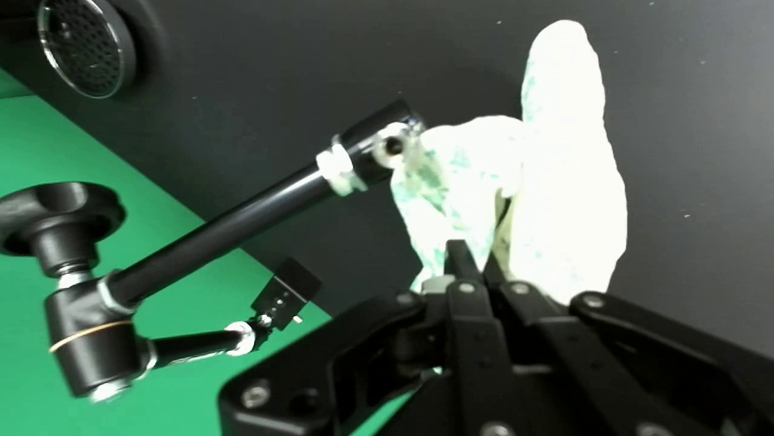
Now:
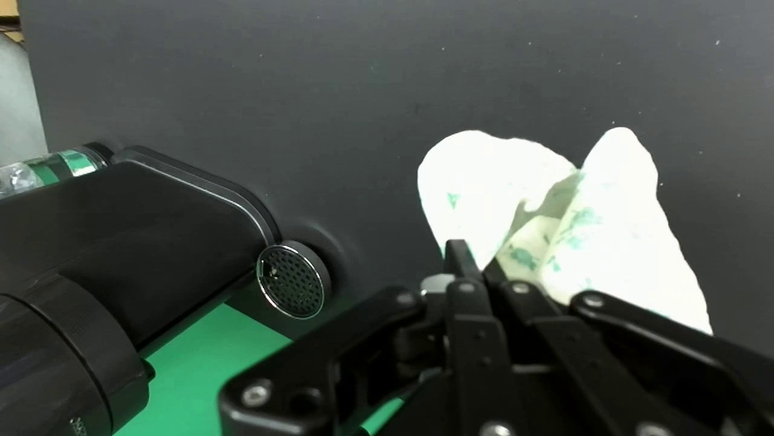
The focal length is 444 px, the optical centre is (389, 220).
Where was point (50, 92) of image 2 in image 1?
out of view
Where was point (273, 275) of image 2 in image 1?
[62, 31]
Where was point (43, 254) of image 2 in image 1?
out of view
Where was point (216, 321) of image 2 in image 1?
[7, 112]
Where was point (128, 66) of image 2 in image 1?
out of view
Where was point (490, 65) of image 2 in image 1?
out of view
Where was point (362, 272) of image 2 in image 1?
[179, 60]
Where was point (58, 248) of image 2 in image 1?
out of view
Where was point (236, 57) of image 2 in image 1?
out of view
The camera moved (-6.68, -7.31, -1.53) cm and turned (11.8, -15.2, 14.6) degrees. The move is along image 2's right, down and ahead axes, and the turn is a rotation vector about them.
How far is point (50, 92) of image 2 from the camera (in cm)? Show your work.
Same point in image 1: out of view, so can't triangulate
Estimated depth ≈ 59.2 cm
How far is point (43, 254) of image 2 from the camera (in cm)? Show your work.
Same point in image 1: out of view, so can't triangulate
Estimated depth ≈ 38.9 cm
